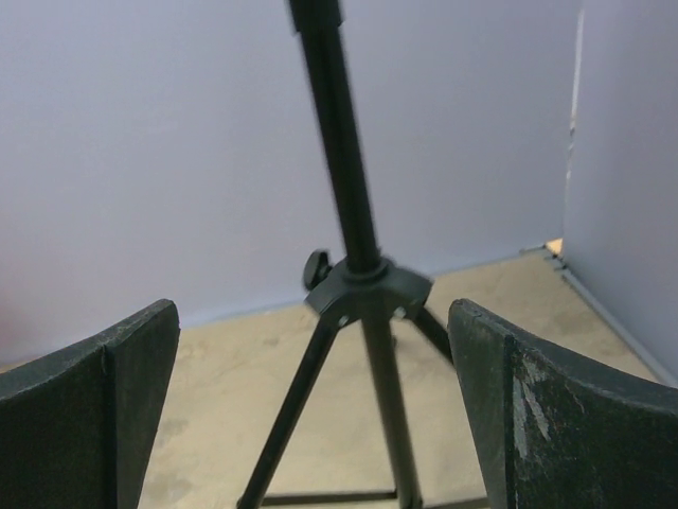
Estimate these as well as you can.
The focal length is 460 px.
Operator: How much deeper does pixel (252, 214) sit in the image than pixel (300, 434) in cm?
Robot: Depth difference is 15.7 cm.
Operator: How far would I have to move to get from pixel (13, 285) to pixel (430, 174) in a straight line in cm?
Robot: The distance is about 63.2 cm.
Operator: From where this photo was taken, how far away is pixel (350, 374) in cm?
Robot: I'd say 54.8 cm.
